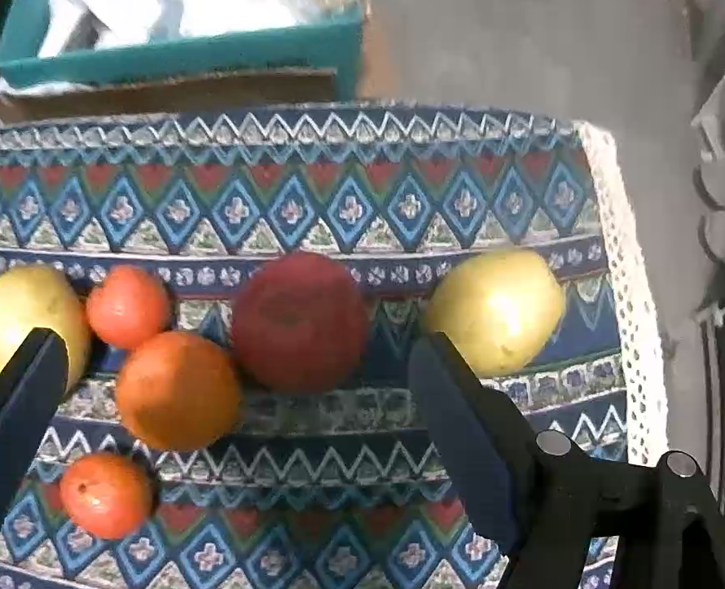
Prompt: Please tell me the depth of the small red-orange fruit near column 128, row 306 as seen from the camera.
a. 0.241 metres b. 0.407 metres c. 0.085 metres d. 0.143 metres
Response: a.

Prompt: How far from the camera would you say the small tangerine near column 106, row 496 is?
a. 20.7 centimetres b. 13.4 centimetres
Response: a.

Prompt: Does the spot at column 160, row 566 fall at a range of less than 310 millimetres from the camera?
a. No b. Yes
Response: b.

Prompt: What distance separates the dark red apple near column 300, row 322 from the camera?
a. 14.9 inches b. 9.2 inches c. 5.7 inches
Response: b.

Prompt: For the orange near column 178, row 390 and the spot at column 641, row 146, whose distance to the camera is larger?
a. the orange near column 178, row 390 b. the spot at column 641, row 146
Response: b.

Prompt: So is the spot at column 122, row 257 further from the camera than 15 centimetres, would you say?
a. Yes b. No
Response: a.

